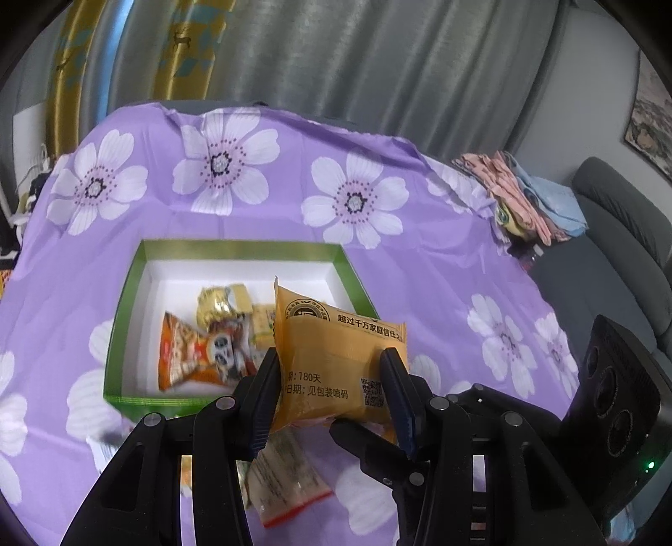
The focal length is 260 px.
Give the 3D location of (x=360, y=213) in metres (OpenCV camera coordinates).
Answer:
(0.059, -0.163, 0.553)

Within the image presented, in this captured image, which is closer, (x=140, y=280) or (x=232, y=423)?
(x=232, y=423)

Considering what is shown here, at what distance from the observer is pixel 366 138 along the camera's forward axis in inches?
18.31

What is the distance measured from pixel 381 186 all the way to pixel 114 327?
548 mm

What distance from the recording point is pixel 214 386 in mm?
221

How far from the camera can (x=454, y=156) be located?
1.06 meters

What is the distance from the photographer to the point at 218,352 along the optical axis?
21.8 cm

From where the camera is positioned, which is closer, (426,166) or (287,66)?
(426,166)

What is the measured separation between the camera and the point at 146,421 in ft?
0.20

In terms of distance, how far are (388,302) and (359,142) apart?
0.33 m

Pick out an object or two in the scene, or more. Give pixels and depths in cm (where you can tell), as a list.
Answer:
- orange-red snack bag [198, 353]: 21.2 cm
- yellow-green pack [265, 326]: 28.8 cm
- grey sofa [609, 261]
- orange snack packet [336, 357]: 11.2 cm
- gold wrapped snack [219, 305]: 25.3 cm

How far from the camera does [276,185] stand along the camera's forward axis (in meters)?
0.49

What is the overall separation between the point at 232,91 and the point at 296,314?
923 mm

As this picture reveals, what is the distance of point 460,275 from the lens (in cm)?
55.4

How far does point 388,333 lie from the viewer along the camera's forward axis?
13.4 centimetres

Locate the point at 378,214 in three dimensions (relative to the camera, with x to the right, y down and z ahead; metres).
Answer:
(0.101, -0.163, 0.562)

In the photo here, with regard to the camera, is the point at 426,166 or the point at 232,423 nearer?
the point at 232,423

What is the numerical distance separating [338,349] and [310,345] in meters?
0.01
